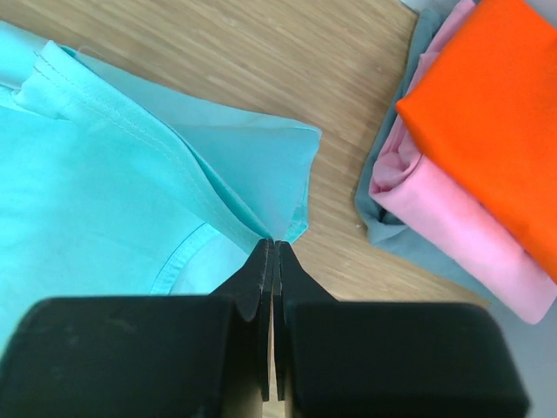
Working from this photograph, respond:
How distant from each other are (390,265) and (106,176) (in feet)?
0.861

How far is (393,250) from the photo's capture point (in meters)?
0.316

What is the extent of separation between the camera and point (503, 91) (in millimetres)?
257

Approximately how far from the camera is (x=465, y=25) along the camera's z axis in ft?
0.882

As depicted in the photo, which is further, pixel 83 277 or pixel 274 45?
pixel 274 45

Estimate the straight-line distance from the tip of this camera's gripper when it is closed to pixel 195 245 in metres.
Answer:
0.107

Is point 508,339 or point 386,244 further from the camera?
point 508,339

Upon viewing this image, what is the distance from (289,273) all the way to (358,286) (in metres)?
0.244

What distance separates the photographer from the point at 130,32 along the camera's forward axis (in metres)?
0.268

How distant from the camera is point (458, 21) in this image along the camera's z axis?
29.1 cm

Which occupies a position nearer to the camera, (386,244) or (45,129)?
(45,129)

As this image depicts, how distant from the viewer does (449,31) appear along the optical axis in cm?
29.4

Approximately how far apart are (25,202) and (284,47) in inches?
9.08

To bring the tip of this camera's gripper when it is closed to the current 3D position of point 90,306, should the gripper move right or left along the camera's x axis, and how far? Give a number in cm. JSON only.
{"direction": "left", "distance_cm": 1.7}

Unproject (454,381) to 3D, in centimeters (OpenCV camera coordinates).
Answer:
(1.6, 1.5, 3.0)

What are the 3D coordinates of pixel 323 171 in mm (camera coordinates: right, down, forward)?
(40, -34, 314)

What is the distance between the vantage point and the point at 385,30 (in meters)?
0.323

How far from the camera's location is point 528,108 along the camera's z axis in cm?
25.9

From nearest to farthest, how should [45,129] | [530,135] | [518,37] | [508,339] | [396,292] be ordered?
[45,129], [530,135], [518,37], [396,292], [508,339]

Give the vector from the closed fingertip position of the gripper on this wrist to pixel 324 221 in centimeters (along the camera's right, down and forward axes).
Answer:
(4.4, -0.6, 16.8)

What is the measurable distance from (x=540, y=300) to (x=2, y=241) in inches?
17.07

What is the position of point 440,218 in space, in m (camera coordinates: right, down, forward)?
(0.125, 0.007, 0.263)

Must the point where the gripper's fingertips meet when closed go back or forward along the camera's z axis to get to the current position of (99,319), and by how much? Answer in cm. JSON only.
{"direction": "back", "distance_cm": 11.6}

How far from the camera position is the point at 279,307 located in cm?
7.9

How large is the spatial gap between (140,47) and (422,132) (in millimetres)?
228

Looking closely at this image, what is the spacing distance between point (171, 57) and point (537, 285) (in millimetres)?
377

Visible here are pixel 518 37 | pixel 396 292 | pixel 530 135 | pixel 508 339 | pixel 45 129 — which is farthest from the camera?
pixel 508 339
